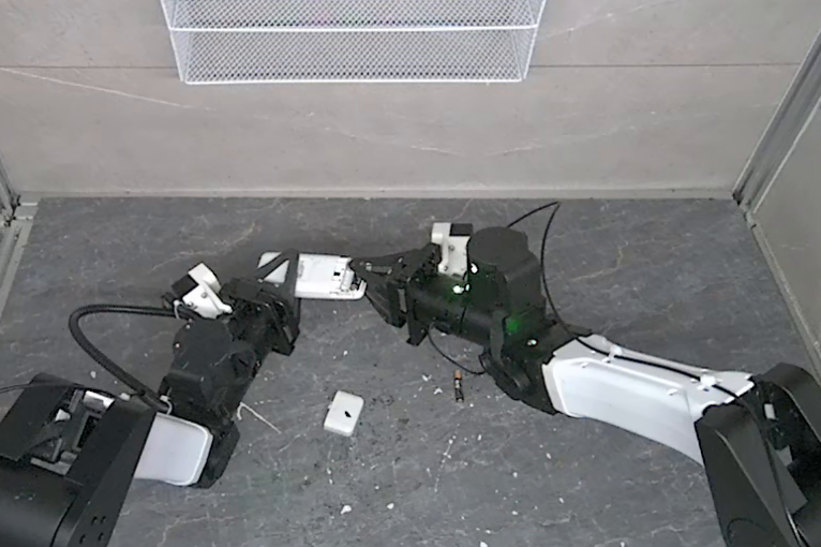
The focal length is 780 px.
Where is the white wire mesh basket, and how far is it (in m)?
(239, 27), 1.014 m
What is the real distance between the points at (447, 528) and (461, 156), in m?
0.573
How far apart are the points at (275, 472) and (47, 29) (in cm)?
64.7
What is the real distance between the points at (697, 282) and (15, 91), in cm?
101.8
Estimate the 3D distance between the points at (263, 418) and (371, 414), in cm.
13.7
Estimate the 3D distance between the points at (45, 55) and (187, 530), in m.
0.657
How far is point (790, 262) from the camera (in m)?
1.189
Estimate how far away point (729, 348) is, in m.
1.060
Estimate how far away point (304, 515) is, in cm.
90.7
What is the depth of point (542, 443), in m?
0.963
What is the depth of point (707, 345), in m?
1.065
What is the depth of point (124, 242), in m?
1.174
